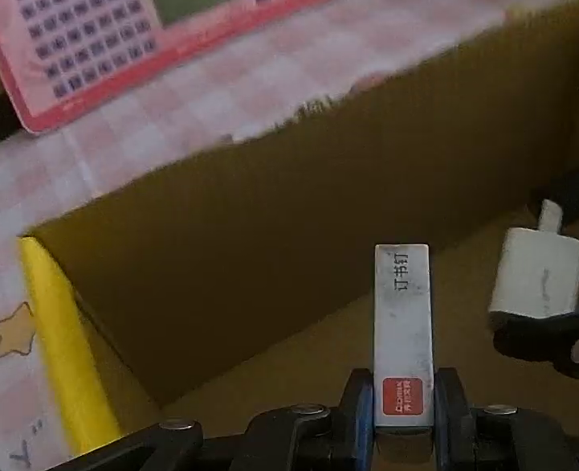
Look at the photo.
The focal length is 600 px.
Query: What is the depth value of the cardboard box at 280,198? Give it in cm. Return JSON.
Result: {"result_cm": 20.9}
Query: What depth does the camera see the staple box at 405,327 at? Give it in cm. Return JSON.
Result: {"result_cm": 14.6}
Query: which is deeper the spot at 70,55 or the spot at 217,355
Return JSON.
Result: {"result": "spot at 70,55"}
Query: Looking at this photo, what's the depth of the spot at 38,211? Give it in cm. Return JSON.
Result: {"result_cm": 36.1}
Query: How far from the cardboard box at 280,198 is the staple box at 405,327? Give it in cm. Return JSON.
Result: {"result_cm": 7.9}
Query: Please verify whether the lens is less than 10 cm from the spot at 69,302. Return JSON.
Result: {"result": false}
Query: What's the distance from my viewpoint to the spot at 157,88? Give it in cm. Return JSON.
Result: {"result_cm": 42.2}
